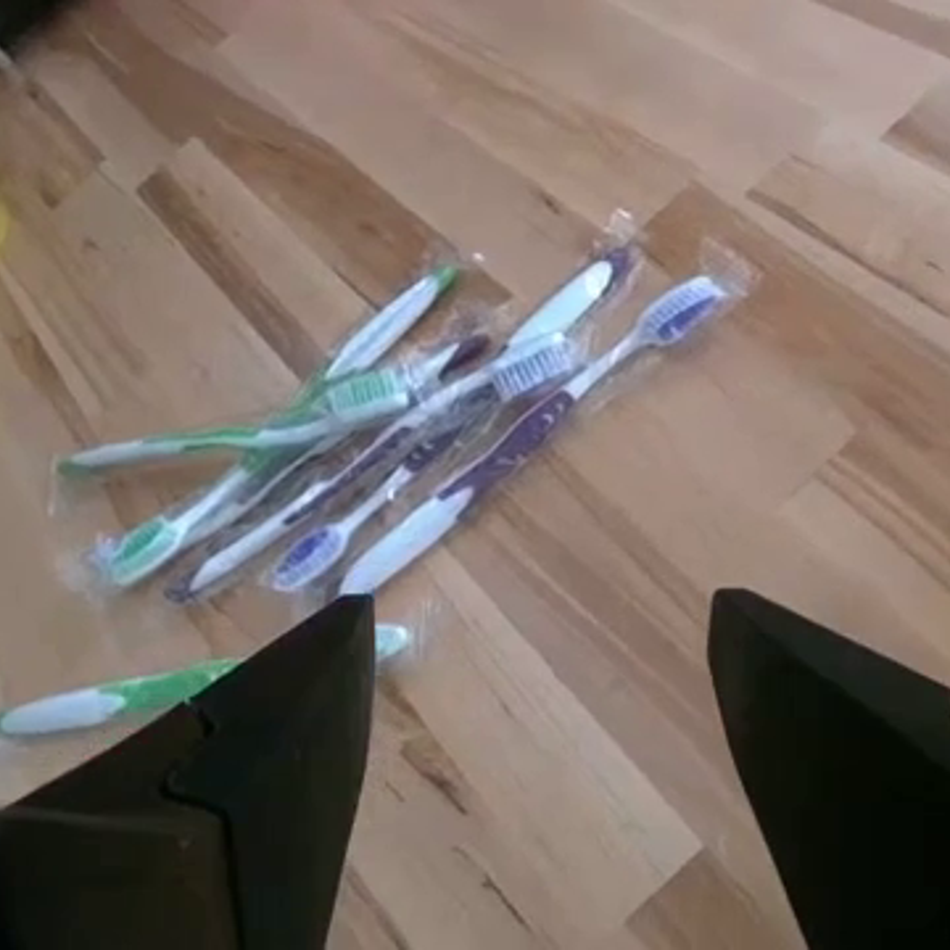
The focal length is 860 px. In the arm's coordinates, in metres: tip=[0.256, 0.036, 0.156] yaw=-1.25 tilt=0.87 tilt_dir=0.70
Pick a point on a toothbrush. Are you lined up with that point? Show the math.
Toothbrush: pixel (690, 302)
Going straight down, the gripper lands at: (739, 757)
Gap right in the picture ≈ 0.003 m
Gap up in the picture ≈ 0.157 m
Picture right, in the arm's axes = (cos(yaw), sin(yaw)) = (cos(-1.25), sin(-1.25)) = (0.315, -0.949)
Picture up, in the arm's axes = (-sin(yaw), cos(yaw)) = (0.949, 0.315)
Move = gap right × picture right + gap up × picture up = 0.003 × (0.315, -0.949) + 0.157 × (0.949, 0.315) = (0.150, 0.047) m
Goal = tip + move = (0.256, 0.036) + (0.150, 0.047) = (0.406, 0.083) m
Distance to move = √(0.150² + 0.047²) = 0.157 m
Lined up (within 0.02 m)? 0.157 ≥ 0.02, so no
